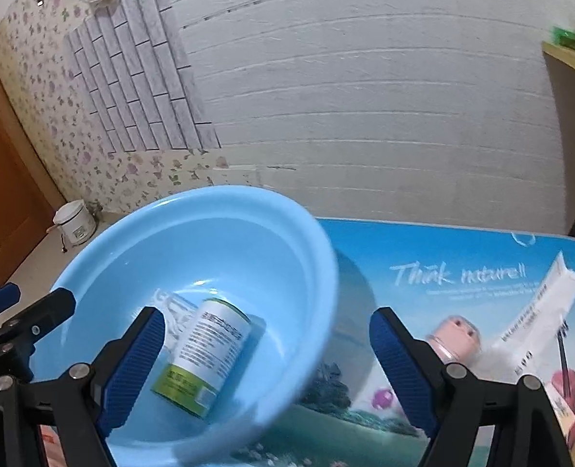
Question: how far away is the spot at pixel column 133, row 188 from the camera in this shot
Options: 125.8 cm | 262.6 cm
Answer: 125.8 cm

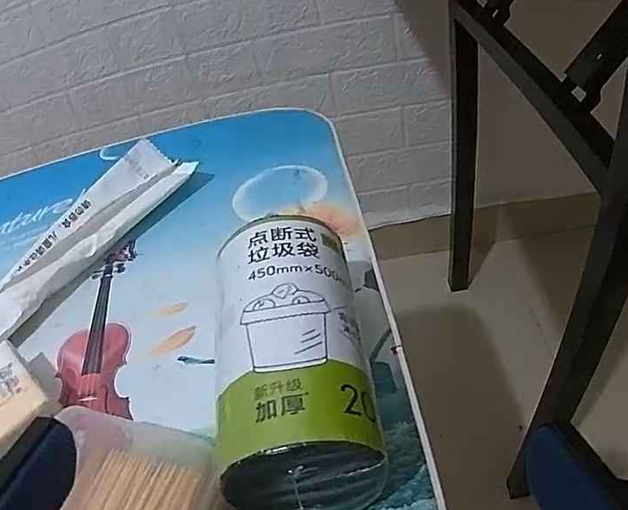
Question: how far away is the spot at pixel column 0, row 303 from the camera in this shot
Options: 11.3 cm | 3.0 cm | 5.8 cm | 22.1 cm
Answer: 22.1 cm

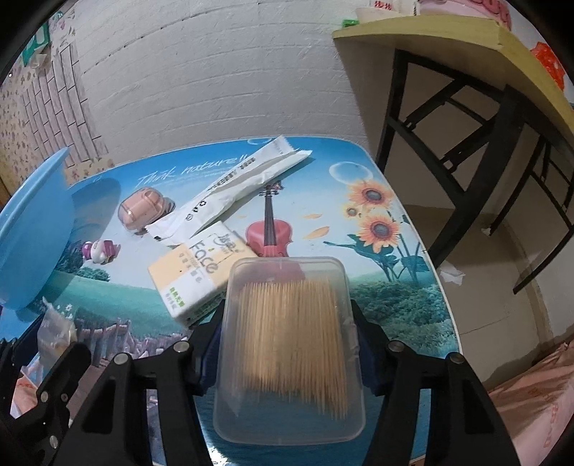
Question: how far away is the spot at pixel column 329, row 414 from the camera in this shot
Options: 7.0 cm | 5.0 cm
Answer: 7.0 cm

